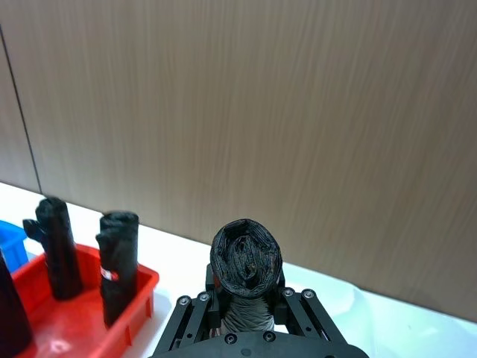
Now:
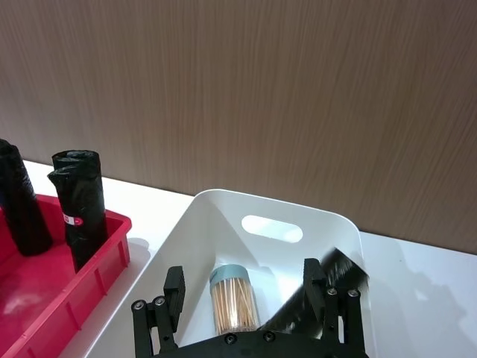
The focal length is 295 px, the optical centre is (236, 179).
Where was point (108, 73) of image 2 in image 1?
[145, 133]
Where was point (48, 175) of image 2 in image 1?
[96, 237]
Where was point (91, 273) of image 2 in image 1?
[123, 327]
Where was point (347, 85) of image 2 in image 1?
[363, 162]
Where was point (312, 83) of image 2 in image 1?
[331, 158]
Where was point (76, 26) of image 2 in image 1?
[122, 93]
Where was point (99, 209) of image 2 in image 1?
[133, 265]
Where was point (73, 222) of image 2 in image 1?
[109, 277]
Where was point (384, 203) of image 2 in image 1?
[395, 269]
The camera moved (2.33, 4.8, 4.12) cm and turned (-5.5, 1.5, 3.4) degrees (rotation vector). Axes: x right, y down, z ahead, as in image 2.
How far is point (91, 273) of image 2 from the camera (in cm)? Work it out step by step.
Same point in image 1: (123, 327)
Lens distortion: small
Without the rotation = (123, 327) rotated by (5.5, -1.5, -3.4) degrees = (127, 301)
Parallax in x = 127 - 91 = 36 px
Pixels from centre = 127 - 236 = -109 px
Depth = (focal length * move right - pixels from centre * move ahead) / parallax = (295 * 2.33 - (-109) * 4.12) / 36 = (687.35 - (-449.08)) / 36 = 1136.43 / 36 = 31.6 cm
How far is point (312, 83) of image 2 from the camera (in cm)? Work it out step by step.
Same point in image 1: (331, 158)
Lens distortion: small
Without the rotation = (331, 158) rotated by (5.5, -1.5, -3.4) degrees = (321, 124)
Parallax in y = 124 - 83 = 41 px
Pixels from centre = 124 - 179 = -55 px
Depth = (focal length * move down - pixels from centre * move ahead) / parallax = (295 * 4.8 - (-55) * 4.12) / 41 = (1416 - (-226.6)) / 41 = 1642.6 / 41 = 40.1 cm
